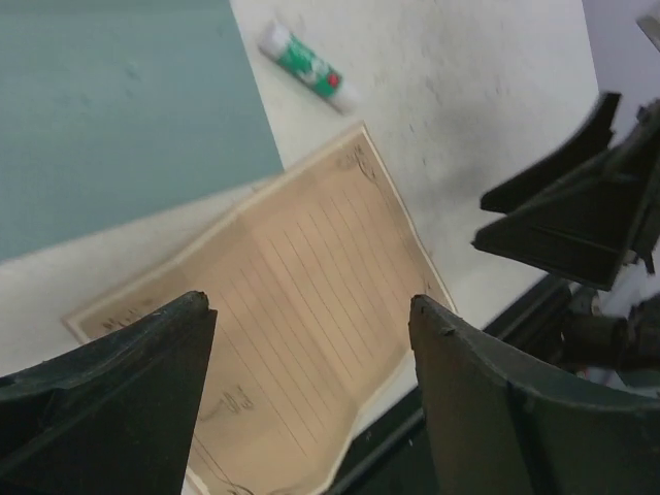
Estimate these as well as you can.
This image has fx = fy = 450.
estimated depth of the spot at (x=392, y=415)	36.5 centimetres.
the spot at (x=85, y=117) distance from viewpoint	23.4 centimetres.
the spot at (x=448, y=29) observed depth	42.9 centimetres.
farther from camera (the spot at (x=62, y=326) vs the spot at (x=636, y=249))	The spot at (x=636, y=249).
